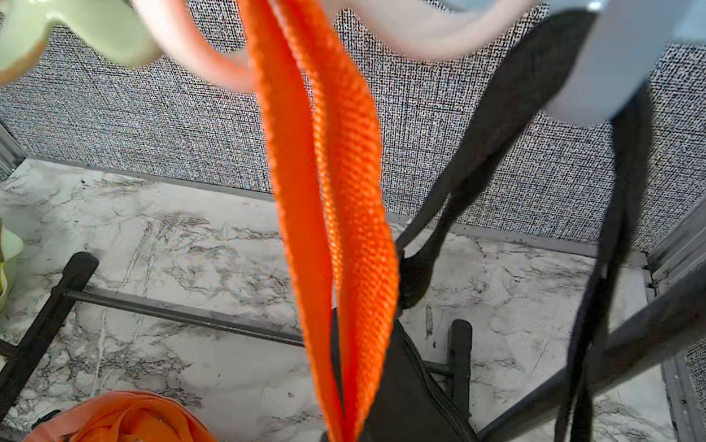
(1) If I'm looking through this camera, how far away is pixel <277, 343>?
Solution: Its depth is about 52.0 cm.
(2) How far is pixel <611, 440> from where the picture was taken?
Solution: 43.6 cm, roughly.
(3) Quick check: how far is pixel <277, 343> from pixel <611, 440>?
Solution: About 42.5 cm, straight-line.
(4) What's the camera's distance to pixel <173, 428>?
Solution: 43.4 cm.
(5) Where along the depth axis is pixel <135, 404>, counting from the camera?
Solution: Pixel <135, 404> sits about 43.6 cm away.
